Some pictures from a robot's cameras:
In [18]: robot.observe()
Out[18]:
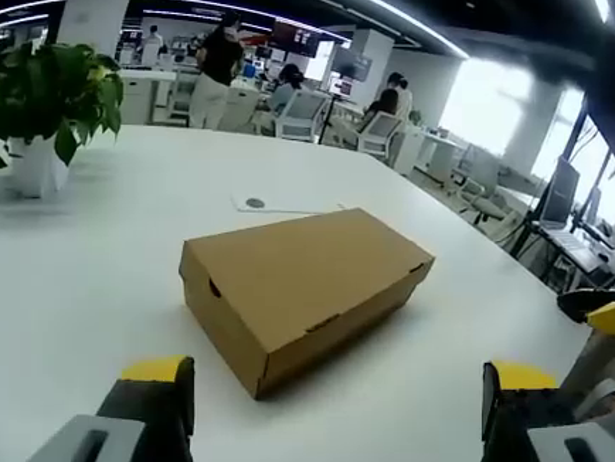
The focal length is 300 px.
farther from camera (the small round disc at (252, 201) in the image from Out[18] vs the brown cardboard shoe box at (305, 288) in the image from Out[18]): The small round disc.
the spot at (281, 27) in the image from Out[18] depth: 260.5cm.
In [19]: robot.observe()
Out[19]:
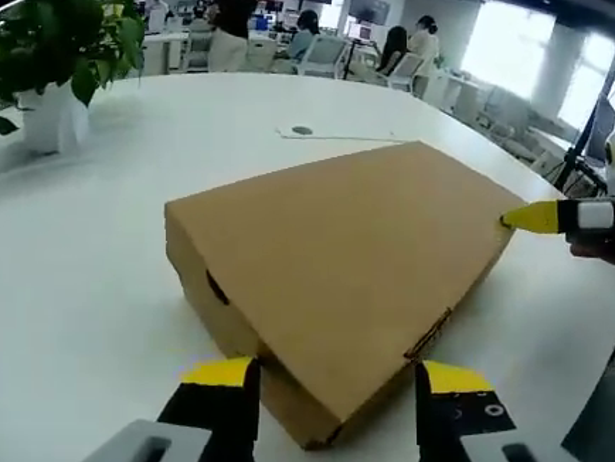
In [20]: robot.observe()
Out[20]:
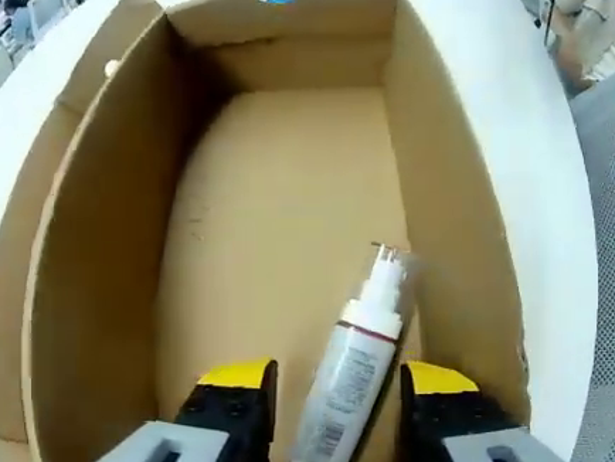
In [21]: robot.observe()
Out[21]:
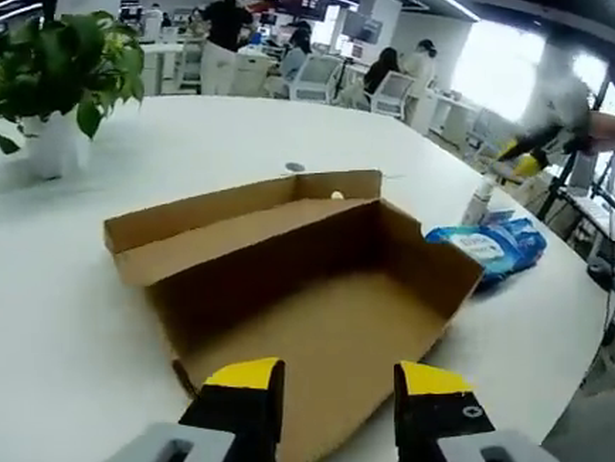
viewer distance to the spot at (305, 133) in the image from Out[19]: 53.3cm.
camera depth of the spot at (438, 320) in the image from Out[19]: 11.9cm.
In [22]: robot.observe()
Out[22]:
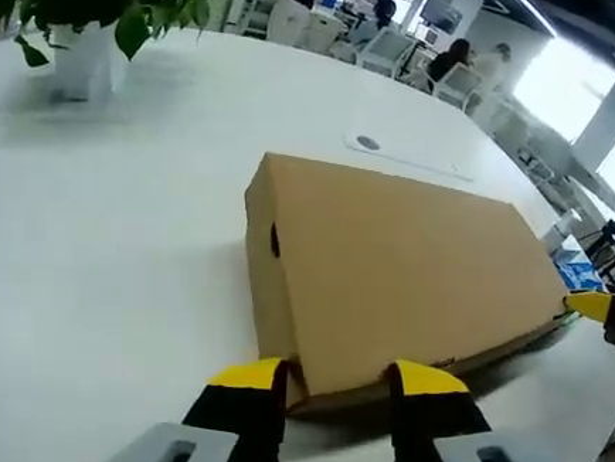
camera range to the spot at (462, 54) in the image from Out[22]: 223.3cm.
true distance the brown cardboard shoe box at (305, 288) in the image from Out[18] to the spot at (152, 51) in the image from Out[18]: 547.4cm.
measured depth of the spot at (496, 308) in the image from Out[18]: 48.2cm.
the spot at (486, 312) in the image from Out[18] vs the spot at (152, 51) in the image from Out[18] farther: The spot at (152, 51) in the image from Out[18].
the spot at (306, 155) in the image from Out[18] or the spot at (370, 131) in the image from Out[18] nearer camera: The spot at (306, 155) in the image from Out[18].
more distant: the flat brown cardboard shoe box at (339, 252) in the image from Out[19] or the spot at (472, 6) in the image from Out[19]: The spot at (472, 6) in the image from Out[19].
